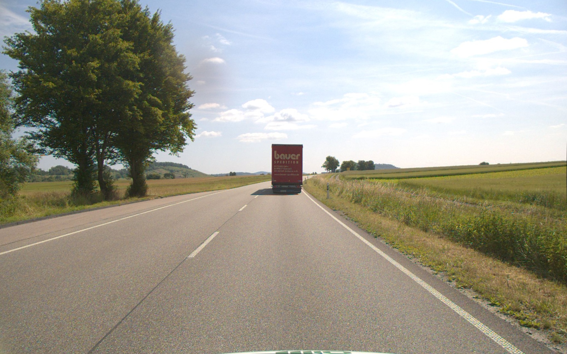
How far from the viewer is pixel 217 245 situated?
34.5ft

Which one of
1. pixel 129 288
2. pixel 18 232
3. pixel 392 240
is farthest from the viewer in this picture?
pixel 18 232

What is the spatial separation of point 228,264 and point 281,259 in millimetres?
1106

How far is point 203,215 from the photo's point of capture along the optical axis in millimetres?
18596

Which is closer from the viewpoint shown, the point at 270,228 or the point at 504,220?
the point at 504,220

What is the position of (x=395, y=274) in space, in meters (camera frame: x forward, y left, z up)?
(7.52, -1.69, -1.51)

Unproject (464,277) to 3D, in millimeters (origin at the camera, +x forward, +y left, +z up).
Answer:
(7208, -2665, -1494)

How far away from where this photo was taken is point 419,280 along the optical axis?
7.08m

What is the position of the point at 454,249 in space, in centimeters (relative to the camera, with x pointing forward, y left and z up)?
(1012, -354, -153)

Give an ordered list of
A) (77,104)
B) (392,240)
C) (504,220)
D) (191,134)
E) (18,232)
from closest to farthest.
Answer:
(504,220), (392,240), (18,232), (77,104), (191,134)

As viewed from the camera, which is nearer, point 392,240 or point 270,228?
point 392,240

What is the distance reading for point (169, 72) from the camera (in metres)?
31.2

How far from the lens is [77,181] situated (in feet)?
97.7

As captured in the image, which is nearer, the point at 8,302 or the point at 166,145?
the point at 8,302

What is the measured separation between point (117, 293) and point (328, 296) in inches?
108

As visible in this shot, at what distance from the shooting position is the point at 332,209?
21.8m

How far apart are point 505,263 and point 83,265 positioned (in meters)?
7.45

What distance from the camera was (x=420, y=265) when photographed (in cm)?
842

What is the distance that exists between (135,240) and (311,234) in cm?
440

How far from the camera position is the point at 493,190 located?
27616 millimetres

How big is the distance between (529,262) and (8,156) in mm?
40772

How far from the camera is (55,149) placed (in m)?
30.3

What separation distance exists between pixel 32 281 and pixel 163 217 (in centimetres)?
1044
